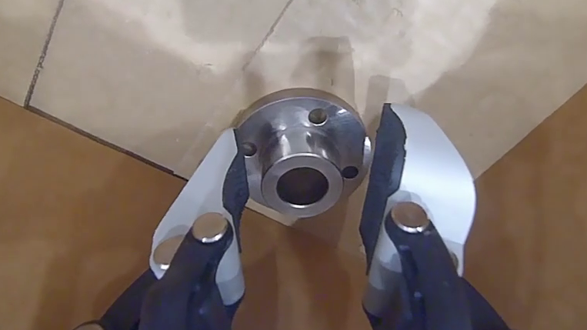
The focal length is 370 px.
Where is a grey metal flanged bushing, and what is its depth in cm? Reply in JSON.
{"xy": [305, 145], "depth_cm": 12.5}
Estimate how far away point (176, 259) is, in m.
0.082
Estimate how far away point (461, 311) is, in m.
0.070
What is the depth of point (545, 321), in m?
0.114
